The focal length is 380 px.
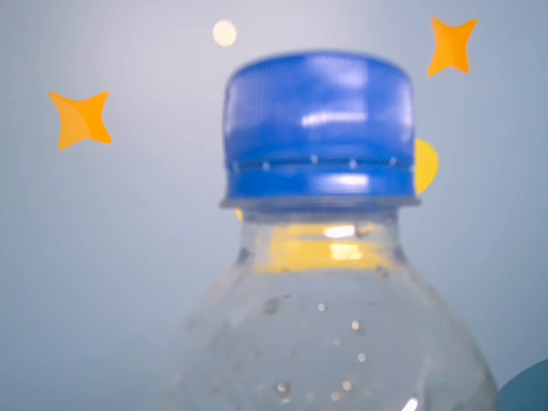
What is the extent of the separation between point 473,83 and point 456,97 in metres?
0.026

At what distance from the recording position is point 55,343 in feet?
1.322

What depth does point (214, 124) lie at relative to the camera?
404 mm

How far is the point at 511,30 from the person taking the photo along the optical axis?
1.437ft

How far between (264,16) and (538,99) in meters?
0.346

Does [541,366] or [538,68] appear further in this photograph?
[541,366]

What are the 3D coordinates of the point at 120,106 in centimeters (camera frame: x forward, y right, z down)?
(39.1, -14.0, -8.1)

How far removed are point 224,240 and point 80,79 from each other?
0.186 meters

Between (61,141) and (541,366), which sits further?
(541,366)

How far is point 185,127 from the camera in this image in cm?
40.1

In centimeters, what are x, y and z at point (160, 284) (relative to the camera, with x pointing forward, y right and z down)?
(41.5, -11.8, 8.3)

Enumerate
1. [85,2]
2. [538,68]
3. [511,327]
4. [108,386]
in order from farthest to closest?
[511,327] > [538,68] > [108,386] > [85,2]

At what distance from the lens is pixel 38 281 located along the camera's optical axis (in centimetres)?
39.6

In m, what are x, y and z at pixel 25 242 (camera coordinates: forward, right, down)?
(0.391, -0.232, 0.037)

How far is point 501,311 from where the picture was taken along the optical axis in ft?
1.611

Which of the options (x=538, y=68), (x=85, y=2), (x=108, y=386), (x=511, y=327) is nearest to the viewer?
(x=85, y=2)

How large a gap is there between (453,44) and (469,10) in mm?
36

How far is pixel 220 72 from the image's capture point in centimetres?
40.0

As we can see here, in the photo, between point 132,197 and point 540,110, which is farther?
point 540,110

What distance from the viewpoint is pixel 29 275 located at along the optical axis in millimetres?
394

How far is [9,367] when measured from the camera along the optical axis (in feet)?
1.303

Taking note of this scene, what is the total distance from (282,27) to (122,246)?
26.0 centimetres

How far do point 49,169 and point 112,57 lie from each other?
11.2cm
